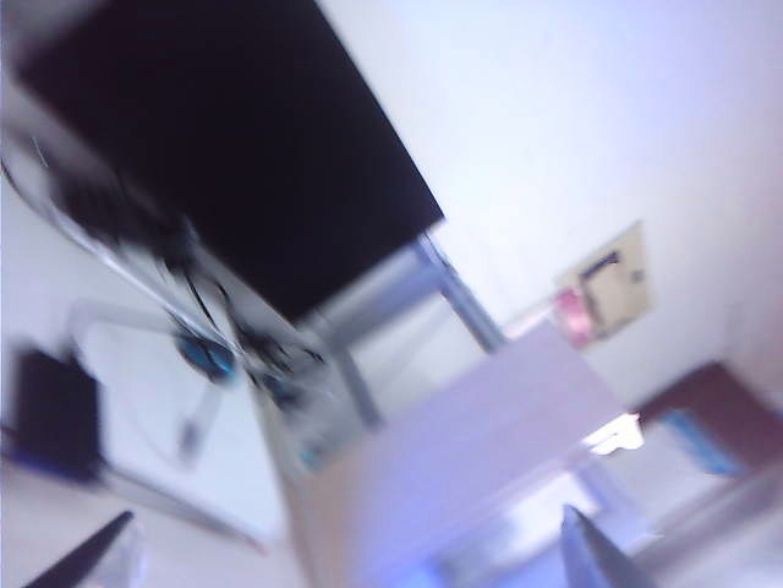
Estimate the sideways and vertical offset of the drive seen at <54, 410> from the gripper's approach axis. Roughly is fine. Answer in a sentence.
Move 264 millimeters to the left and 210 millimeters down.
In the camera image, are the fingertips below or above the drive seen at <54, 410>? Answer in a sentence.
The fingertips appear below the drive seen at <54, 410> in the camera image.
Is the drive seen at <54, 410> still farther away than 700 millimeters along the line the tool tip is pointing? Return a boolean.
False
